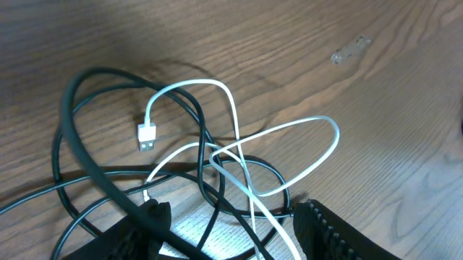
**Question:** How far in the gripper's pointing direction does the white plug near (147,136) lie beyond the fingertips? Answer in cm. Format: JSON
**Answer:** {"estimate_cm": 11.0}

**Question:** In the wrist cam, what up/down offset separates the end effector's pointing axis from the small pale fleck near (350,49)? Answer in cm. Format: JSON Count up as positive.
**Answer:** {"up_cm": 3.1}

**Question:** Should you shift left or right to be lined up with the small pale fleck near (350,49)? Format: JSON
**Answer:** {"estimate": "right"}

**Question:** Let me know the depth of the small pale fleck near (350,49). Answer in cm. Format: JSON
**Answer:** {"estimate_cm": 31.6}

**Question:** Is the white plug near (147,136) further left than the gripper is? Format: JSON
**Answer:** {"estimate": true}

